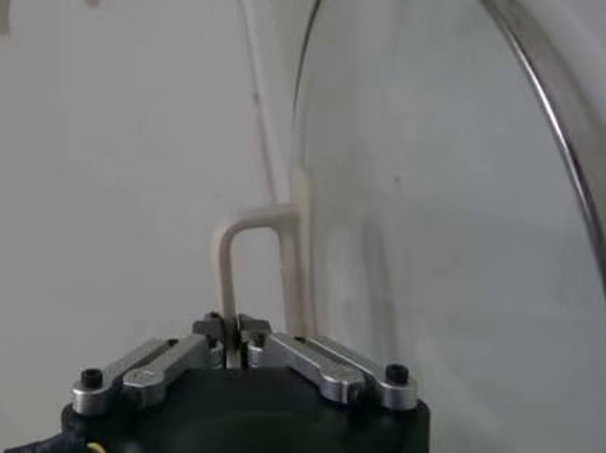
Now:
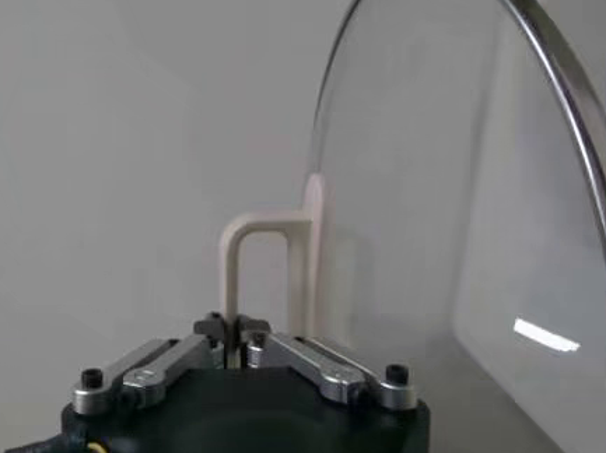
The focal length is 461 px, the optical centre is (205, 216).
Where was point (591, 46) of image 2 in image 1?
[275, 67]
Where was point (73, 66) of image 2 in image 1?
out of view
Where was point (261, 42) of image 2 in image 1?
[45, 120]
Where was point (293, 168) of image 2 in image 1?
[106, 228]
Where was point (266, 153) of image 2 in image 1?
[77, 219]
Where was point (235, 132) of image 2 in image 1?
[43, 205]
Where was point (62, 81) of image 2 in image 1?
out of view
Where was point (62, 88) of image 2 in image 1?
out of view
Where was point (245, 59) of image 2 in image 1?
[35, 138]
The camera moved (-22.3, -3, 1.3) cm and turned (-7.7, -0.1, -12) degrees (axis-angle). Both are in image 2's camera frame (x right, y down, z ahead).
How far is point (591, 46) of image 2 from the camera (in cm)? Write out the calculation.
Same point in image 1: (275, 67)
Lens distortion: small
Corrected for the turn = (275, 67) rotated by (7.7, 0.1, 12) degrees = (317, 15)
Disparity in x = 317 - 591 = -274 px
Pixels from centre = 317 - 205 = 112 px
Depth = (focal length · move right - pixels from centre · move ahead) / disparity = (461 · (-22.3) - 112 · 1.3) / (-274) = (-10280.3 - 145.6) / (-274) = -10425.9 / (-274) = 38.1 cm
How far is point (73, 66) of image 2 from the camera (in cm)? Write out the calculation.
Same point in image 1: out of view, so can't triangulate
Depth by eye ≈ 52.4 cm
